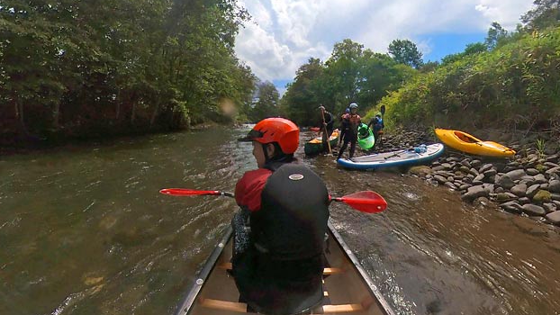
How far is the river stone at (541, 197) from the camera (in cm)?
537.1
